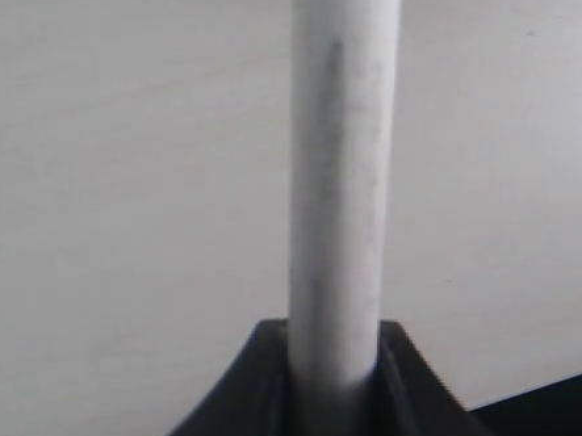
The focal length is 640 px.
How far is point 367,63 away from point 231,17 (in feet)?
0.81

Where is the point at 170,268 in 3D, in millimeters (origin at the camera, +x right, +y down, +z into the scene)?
(-56, 23, 307)

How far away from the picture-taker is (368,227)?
0.08m

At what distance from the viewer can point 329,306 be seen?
3.27 inches

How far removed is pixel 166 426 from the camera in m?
0.31

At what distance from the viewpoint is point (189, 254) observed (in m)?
0.31

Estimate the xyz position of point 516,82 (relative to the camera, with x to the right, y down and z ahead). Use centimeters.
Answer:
(11.9, -7.1, 33.3)

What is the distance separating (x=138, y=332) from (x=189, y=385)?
0.04m

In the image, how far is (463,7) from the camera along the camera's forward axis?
0.33m

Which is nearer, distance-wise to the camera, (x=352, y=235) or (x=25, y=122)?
(x=352, y=235)

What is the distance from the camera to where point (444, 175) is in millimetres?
328

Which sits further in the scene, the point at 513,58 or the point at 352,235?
the point at 513,58

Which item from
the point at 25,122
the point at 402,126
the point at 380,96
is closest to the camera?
the point at 380,96

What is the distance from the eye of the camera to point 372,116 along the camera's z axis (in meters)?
0.07

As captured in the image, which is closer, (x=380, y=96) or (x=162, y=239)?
(x=380, y=96)

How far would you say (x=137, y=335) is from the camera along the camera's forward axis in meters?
0.31

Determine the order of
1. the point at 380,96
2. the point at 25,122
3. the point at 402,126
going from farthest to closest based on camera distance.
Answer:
the point at 402,126 → the point at 25,122 → the point at 380,96

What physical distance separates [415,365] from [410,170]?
0.24 m

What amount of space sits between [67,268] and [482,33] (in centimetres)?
23.3

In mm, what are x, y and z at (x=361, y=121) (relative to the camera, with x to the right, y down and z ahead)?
(8, -11, 75)

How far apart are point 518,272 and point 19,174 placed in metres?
0.25

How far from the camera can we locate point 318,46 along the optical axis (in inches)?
2.86

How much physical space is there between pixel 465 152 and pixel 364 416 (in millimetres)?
259
